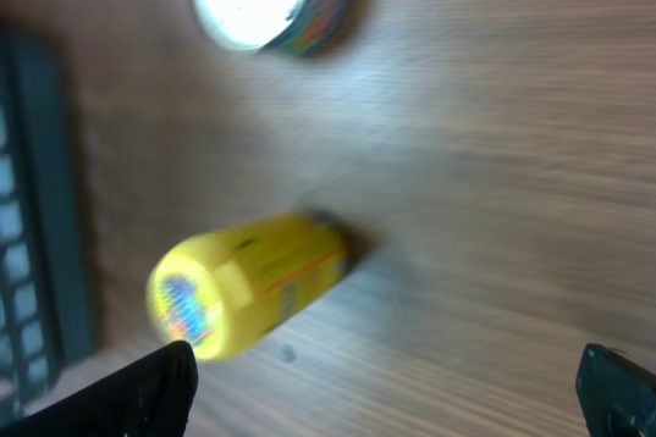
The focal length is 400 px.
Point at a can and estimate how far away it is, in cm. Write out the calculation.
Pixel: (240, 277)
Edge pixels: (212, 233), (279, 324)
Size in pixels = √((279 − 212)² + (324 − 233)²) = 113 px
Actual size ≈ 5.3 cm
Depth = focal length × actual size ÷ size in pixels = 400 × 5.3 ÷ 113 = 18.8 cm
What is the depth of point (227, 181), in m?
0.272
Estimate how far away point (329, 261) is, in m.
0.221
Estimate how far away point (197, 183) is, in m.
0.286
